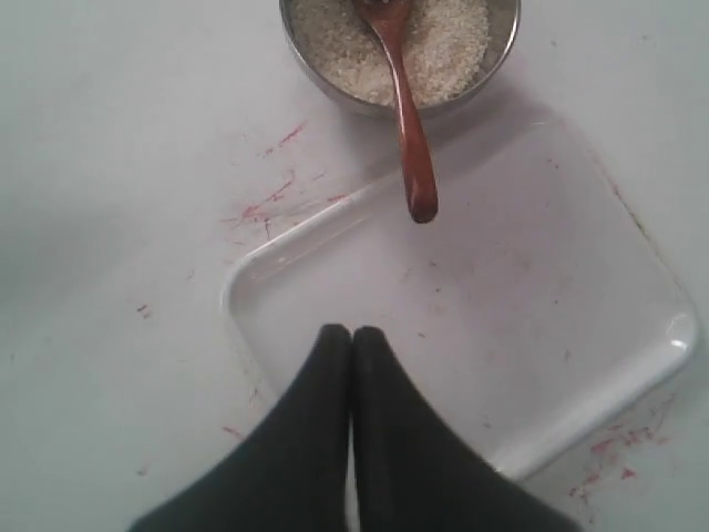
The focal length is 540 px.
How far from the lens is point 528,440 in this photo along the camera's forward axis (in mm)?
329

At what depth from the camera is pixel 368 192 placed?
0.354 meters

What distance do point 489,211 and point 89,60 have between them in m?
0.281

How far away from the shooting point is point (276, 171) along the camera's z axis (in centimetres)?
35.4

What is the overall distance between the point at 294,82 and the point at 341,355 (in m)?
0.299

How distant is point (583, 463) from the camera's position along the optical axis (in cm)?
33.0

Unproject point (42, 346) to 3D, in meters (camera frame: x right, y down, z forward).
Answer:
(-0.182, 0.061, 0.323)

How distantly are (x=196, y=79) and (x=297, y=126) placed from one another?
0.243ft

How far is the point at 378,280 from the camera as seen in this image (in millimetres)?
344

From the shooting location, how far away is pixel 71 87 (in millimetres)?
358

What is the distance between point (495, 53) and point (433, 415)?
276 millimetres

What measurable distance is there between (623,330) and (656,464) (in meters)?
0.081

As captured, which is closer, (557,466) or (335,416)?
(335,416)

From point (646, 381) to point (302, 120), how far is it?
27.3 cm

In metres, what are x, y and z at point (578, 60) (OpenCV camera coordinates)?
(0.159, -0.129, 0.390)

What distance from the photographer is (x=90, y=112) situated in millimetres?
355

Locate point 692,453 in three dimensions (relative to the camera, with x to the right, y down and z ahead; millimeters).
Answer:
(207, 129, 336)

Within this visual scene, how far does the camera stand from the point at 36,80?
35.8 cm

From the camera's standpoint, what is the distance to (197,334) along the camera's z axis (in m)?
0.330
